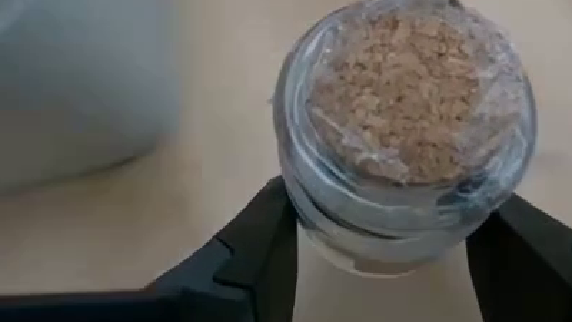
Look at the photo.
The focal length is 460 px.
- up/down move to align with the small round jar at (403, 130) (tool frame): Up 3 centimetres.
